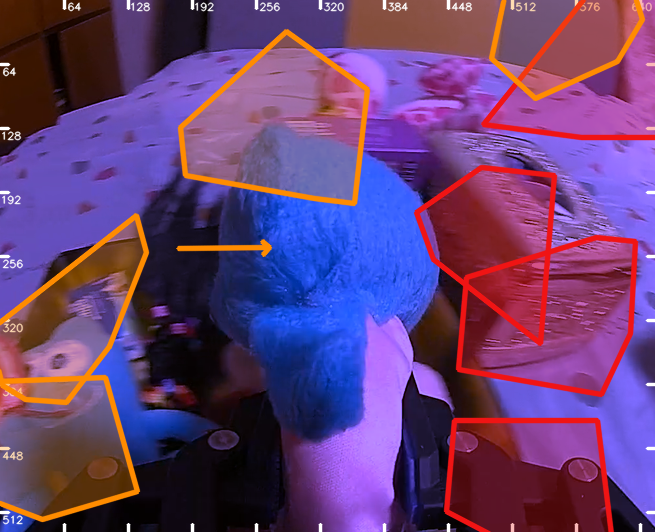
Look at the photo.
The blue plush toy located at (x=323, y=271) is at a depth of 0.087m.
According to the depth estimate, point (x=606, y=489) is 0.055m from the camera.
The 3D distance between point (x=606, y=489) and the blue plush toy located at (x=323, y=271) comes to 0.076m.
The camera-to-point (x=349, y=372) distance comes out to 0.074m.
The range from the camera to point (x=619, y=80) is 0.814m.
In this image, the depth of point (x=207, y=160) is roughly 0.453m.
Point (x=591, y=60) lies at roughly 0.787m from the camera.
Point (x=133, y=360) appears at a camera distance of 0.227m.
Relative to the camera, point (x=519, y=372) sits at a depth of 0.258m.
